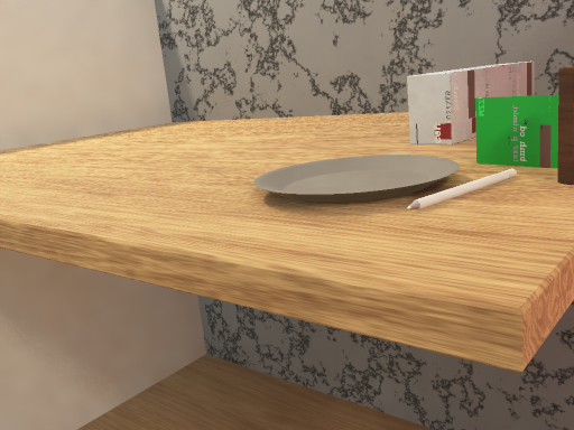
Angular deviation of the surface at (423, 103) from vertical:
0 deg
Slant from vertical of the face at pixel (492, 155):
0 deg
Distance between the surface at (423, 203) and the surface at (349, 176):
14.8 centimeters
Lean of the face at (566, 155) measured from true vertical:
0 deg
